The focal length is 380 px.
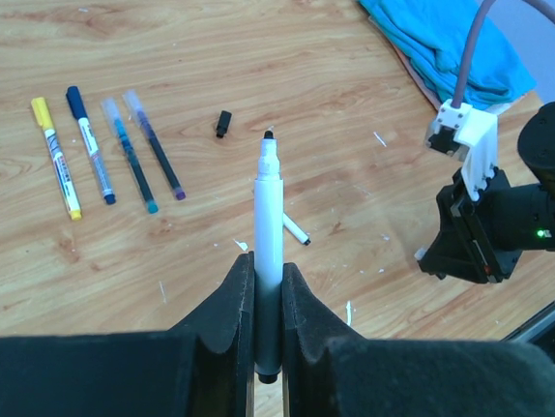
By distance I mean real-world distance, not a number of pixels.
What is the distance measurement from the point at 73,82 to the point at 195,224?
0.213 metres

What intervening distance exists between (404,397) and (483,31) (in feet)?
2.537

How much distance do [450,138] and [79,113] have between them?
0.364 meters

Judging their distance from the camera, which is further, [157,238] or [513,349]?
[157,238]

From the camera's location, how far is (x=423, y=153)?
0.538m

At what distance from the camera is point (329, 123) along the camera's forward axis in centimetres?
50.6

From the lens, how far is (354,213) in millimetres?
461

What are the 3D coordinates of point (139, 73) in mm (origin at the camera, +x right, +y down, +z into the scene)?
(-164, -161, 448)

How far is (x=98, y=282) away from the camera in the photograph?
0.344 m

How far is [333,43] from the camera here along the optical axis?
57.2cm

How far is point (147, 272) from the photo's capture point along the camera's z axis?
36.1cm

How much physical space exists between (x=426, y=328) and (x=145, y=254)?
1.050 ft

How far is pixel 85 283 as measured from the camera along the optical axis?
13.42 inches

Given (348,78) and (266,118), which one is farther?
(348,78)

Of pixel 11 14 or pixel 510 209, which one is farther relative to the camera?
pixel 11 14

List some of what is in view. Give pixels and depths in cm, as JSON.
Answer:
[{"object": "loose pen", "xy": [295, 229], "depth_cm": 41.9}, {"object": "white pen", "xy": [268, 205], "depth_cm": 11.4}, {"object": "bench", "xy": [343, 60], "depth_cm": 56.4}, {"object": "black cap", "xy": [223, 124], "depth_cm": 44.1}]

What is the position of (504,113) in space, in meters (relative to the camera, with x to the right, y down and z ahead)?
(0.376, -0.157, 0.630)

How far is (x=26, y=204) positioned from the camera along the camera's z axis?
0.352 m
